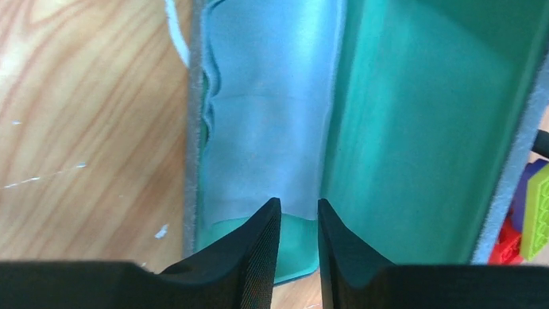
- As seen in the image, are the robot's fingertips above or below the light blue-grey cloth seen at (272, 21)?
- below
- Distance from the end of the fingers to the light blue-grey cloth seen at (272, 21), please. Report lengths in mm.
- 75 mm
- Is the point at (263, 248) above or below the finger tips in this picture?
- below
